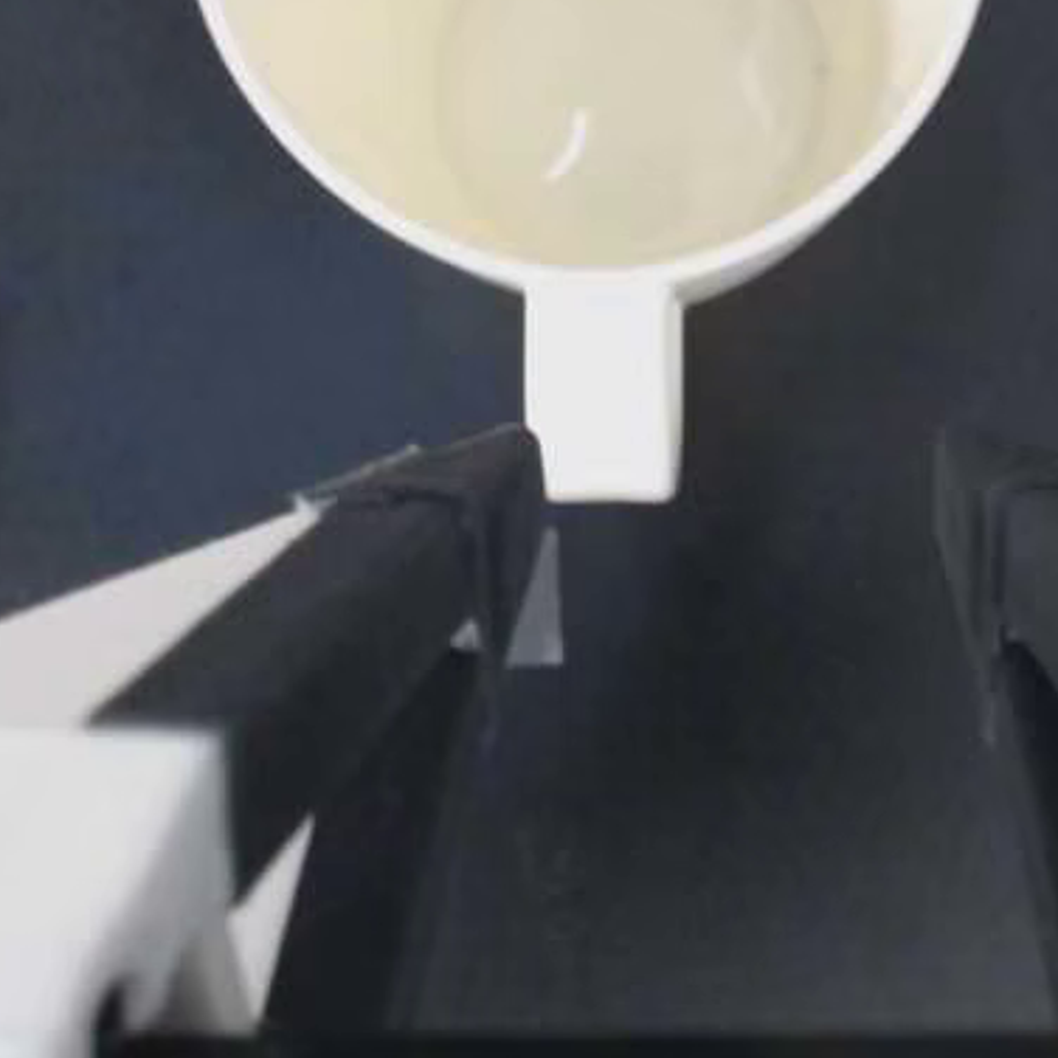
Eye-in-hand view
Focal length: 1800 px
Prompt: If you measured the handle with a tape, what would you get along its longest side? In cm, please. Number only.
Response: 2.4

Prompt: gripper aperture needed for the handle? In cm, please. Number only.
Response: 1.6

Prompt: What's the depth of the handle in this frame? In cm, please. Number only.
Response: 18.9

